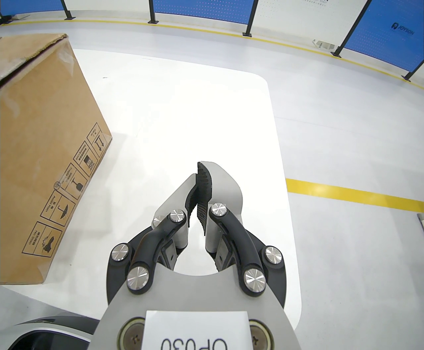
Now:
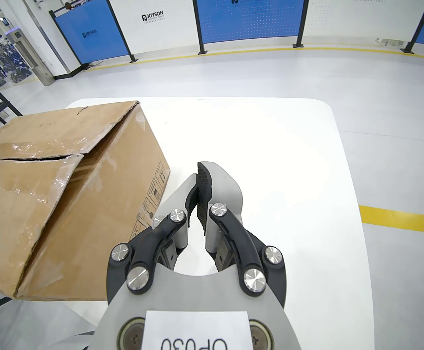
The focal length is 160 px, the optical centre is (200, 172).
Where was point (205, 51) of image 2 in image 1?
[156, 21]
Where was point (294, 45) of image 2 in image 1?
[243, 34]
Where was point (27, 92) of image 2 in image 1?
out of view
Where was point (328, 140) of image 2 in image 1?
[261, 107]
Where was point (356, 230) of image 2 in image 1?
[278, 174]
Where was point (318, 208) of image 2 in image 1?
[250, 159]
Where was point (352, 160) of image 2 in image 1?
[284, 142]
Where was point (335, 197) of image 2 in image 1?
[263, 150]
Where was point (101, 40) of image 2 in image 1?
out of view
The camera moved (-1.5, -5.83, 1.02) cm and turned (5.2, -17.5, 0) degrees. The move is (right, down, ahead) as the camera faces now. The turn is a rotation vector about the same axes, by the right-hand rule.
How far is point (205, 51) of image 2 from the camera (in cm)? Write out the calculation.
In image 1: (156, 21)
Lens distortion: too large to triangulate
Estimated depth: about 248.7 cm
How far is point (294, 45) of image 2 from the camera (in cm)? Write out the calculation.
In image 1: (243, 34)
Lens distortion: too large to triangulate
Estimated depth: about 202.7 cm
